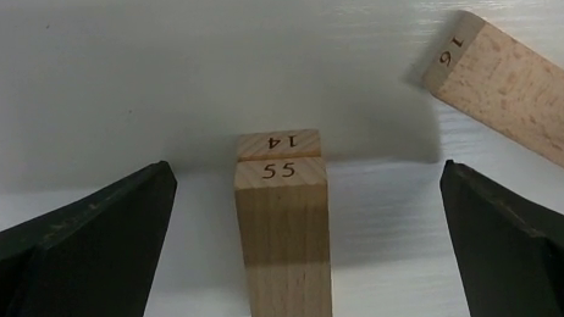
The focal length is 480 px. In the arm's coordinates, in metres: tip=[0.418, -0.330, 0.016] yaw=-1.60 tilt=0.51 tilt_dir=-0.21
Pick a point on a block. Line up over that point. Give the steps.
Block: pixel (485, 73)
Where the gripper would land: (304, 173)
Error right in the picture ≈ 0.050 m
Error up in the picture ≈ 0.033 m
Picture right, in the arm's axes = (cos(yaw), sin(yaw)) = (cos(-1.60), sin(-1.60)) = (-0.029, -1.000)
Picture up, in the arm's axes = (-sin(yaw), cos(yaw)) = (1.000, -0.029)
Move = error right × picture right + error up × picture up = 0.050 × (-0.029, -1.000) + 0.033 × (1.000, -0.029) = (0.032, -0.051) m
Target = tip + move = (0.418, -0.330) + (0.032, -0.051) = (0.450, -0.381) m
Distance to move = √(0.032² + (-0.051)²) = 0.060 m
Lined up before the move (within 0.02 m)? 0.060 ≥ 0.02, so no
